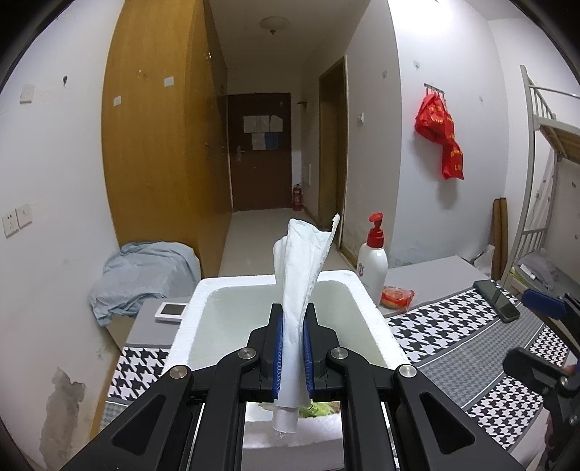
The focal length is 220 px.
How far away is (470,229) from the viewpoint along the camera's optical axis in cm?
153.9

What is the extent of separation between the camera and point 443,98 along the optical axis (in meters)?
1.009

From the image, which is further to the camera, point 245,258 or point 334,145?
point 334,145

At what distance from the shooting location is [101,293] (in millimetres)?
806

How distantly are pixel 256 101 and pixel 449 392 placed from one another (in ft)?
12.943

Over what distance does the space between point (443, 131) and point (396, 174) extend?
0.459 metres

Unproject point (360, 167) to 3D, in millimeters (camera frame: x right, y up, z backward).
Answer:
(573, 698, -1697)

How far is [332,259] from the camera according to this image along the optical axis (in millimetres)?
2186

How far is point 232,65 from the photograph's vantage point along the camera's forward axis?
2.517 metres

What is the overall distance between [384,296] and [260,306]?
0.979 feet

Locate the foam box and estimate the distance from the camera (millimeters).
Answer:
[373,315], 177 millimeters

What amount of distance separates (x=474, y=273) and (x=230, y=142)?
3654mm

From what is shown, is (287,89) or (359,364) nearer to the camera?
(359,364)

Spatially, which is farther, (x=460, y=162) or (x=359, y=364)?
(x=460, y=162)

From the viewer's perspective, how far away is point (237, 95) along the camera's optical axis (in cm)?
290.9

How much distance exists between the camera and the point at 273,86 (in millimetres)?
2929

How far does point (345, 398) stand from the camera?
65 mm

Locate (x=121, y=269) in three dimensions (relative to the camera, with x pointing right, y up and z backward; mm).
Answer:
(-964, -96, -992)
